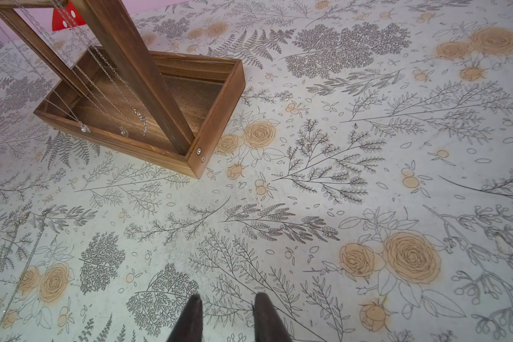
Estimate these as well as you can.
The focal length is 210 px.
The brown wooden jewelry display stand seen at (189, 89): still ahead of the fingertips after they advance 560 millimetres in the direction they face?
no
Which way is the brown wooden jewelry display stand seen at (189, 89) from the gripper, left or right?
left
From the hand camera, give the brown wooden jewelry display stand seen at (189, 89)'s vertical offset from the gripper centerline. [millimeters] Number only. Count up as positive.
66
